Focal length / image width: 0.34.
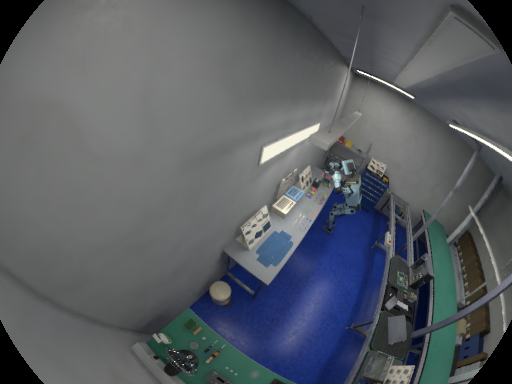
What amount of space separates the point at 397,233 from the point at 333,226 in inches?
82.81

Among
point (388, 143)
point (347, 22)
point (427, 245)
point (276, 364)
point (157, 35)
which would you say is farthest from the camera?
point (388, 143)

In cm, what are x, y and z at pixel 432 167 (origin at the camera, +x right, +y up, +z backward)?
(407.8, 56.6, -245.4)

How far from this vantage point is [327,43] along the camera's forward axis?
1168 mm

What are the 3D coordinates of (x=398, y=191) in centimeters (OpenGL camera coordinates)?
(357.8, 1.3, -329.6)

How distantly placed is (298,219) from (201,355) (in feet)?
6.08

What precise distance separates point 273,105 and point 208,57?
649mm

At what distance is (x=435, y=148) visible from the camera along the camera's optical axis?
2.25m

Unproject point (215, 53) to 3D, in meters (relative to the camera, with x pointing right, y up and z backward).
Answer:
(-0.166, 0.568, -0.534)

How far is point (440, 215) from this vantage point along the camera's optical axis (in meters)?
2.60

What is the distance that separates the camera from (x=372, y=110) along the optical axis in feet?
9.63

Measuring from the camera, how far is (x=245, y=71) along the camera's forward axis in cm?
72.1

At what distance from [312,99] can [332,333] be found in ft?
9.85

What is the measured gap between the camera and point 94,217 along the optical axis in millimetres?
454

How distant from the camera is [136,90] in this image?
0.39 meters

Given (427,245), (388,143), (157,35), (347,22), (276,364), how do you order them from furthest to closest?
(388,143) > (427,245) > (276,364) > (347,22) > (157,35)

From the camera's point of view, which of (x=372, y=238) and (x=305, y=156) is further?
(x=372, y=238)

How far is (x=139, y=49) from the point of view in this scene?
1.019 feet

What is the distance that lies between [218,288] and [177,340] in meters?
0.83

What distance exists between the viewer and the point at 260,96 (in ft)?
3.05

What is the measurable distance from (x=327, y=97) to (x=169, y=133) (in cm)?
216.9

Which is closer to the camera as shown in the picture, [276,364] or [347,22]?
[347,22]

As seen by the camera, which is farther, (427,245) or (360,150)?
(360,150)
